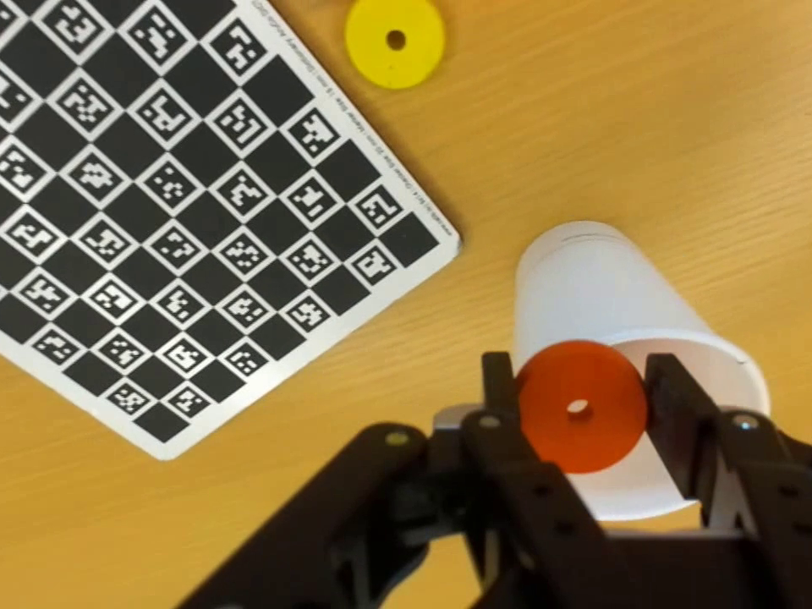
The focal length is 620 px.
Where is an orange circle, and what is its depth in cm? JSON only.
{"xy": [581, 386], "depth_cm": 16.4}
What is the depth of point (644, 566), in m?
0.089
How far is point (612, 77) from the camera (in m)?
0.251
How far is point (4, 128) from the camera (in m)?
0.237
